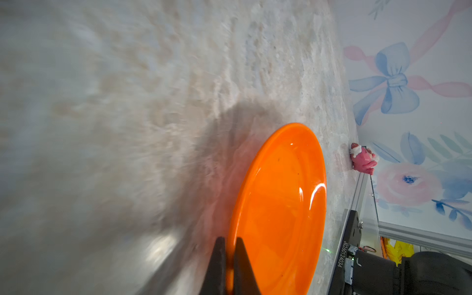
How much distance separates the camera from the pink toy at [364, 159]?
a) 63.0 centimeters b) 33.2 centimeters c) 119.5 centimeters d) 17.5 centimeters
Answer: b) 33.2 centimeters
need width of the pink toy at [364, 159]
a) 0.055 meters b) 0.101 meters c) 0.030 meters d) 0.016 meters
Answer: a) 0.055 meters
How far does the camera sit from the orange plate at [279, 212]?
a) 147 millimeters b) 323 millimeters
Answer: a) 147 millimeters
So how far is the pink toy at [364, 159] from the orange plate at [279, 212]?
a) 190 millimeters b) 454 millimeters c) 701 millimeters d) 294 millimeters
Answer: d) 294 millimeters
